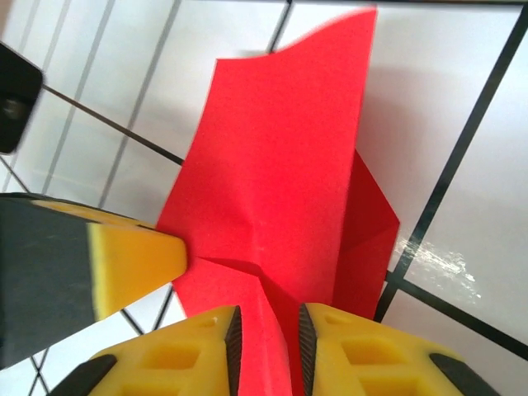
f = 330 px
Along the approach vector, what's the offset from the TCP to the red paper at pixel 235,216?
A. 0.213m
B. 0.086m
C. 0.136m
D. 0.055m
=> D. 0.055m
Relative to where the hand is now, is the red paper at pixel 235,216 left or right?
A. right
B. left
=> B. left
